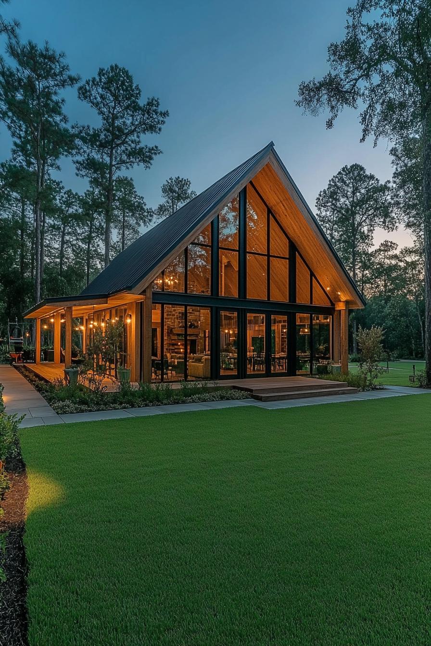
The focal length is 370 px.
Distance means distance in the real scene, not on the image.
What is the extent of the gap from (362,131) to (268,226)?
518 centimetres

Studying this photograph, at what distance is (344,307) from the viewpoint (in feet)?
51.0

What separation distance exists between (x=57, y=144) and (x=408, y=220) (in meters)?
25.1

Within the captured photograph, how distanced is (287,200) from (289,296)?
11.9 feet

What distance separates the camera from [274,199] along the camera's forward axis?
1395cm

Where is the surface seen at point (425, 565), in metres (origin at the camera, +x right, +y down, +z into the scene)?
(1.50, 1.74, 2.65)

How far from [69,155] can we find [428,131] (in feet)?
69.9

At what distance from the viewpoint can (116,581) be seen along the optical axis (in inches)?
96.0

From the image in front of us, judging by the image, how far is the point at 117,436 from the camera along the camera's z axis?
625 centimetres

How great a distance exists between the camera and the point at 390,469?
182 inches

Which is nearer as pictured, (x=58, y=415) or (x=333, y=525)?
(x=333, y=525)

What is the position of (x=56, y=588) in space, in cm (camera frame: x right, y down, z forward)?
(-102, 171, 238)

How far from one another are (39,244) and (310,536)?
24.5 m

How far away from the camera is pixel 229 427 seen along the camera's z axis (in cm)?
696

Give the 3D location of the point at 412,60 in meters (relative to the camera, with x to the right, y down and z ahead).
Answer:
(6.64, -8.84, 12.43)

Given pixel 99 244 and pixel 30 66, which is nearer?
pixel 30 66

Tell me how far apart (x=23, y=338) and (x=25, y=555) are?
93.4ft

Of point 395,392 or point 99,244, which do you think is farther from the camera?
point 99,244

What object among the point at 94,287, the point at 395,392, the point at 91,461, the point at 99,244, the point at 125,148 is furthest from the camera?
the point at 99,244

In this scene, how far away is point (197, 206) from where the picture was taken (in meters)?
14.3

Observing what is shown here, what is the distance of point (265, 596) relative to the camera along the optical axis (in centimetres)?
231

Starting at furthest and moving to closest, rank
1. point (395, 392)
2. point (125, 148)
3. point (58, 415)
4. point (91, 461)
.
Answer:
point (125, 148)
point (395, 392)
point (58, 415)
point (91, 461)

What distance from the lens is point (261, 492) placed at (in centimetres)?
390
